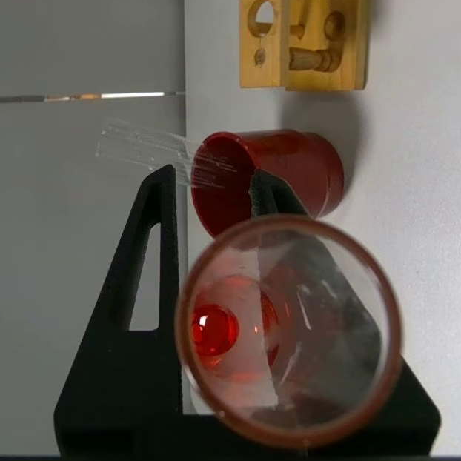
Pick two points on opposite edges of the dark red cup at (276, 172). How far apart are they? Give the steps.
Physical span ≈ 11.3 cm
Edges: (191, 188), (340, 161)
Span in pixels = sqrt((340 - 191)^2 + (188 - 161)^2) = 151 px
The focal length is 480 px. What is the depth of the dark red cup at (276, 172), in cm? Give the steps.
Distance = focal length * physical span / span in pixels = 480 * 11.3 / 151 = 35.9 cm
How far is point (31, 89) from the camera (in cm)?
42.9
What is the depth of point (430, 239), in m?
0.316
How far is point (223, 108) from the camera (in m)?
0.466
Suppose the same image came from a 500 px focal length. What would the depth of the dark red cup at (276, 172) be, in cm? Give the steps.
Distance = focal length * physical span / span in pixels = 500 * 11.3 / 151 = 37.4 cm
